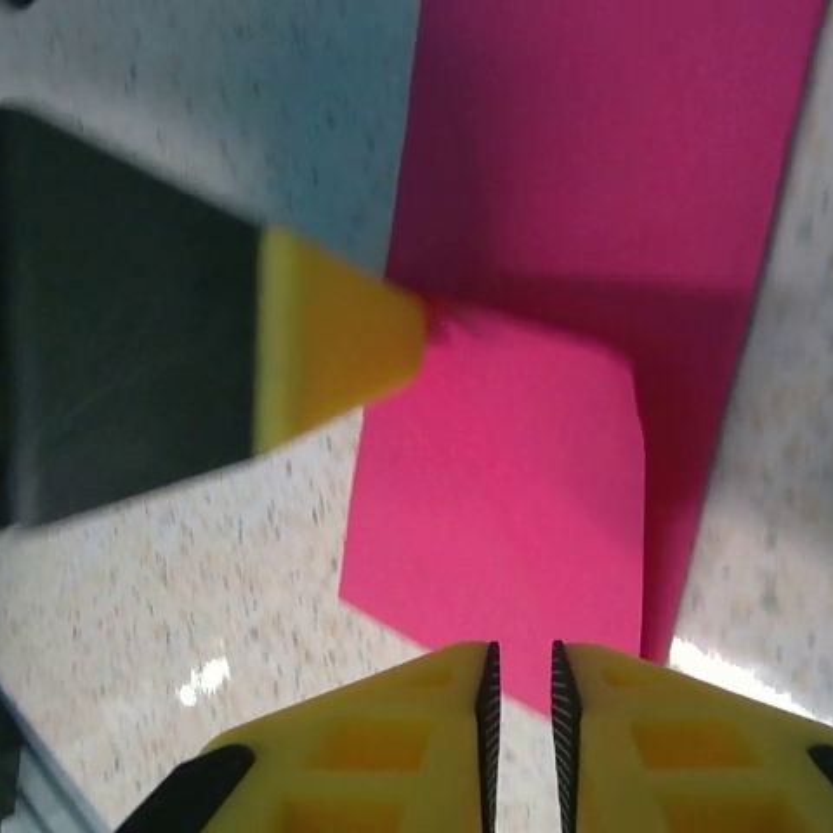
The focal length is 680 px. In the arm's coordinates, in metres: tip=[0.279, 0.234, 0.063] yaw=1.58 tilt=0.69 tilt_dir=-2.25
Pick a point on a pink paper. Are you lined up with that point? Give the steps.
Pink paper: at (500, 533)
Where the gripper would land if lowered vertically: (670, 581)
Gap right in the image ≈ -0.042 m
Gap up in the image ≈ 0.005 m
Image right, in the arm's axes = (cos(yaw), sin(yaw)) = (cos(1.58), sin(1.58)) = (-0.009, 1.000)
Image up, in the arm's axes = (-sin(yaw), cos(yaw)) = (-1.000, -0.009)
Move = gap right × image right + gap up × image up = -0.042 × (-0.009, 1.000) + 0.005 × (-1.000, -0.009) = (-0.005, -0.042) m
Target = tip + move = (0.279, 0.234) + (-0.005, -0.042) = (0.274, 0.192) m
Length of the move = √((-0.005)² + (-0.042)²) = 0.042 m
Lined up (within 0.02 m)? 0.042 ≥ 0.02, so no
